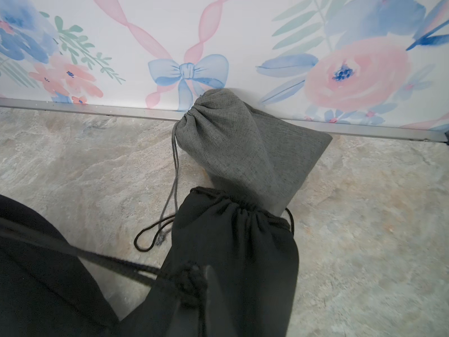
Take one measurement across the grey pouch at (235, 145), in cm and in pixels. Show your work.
True span: about 19.1 cm
Opposite edges: (179, 120), (306, 177)
Apparent span = sqrt((306 - 179)^2 + (177 - 120)^2) = 139 px
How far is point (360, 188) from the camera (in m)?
0.30
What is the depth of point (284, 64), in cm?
26.5
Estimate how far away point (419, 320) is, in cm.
23.1
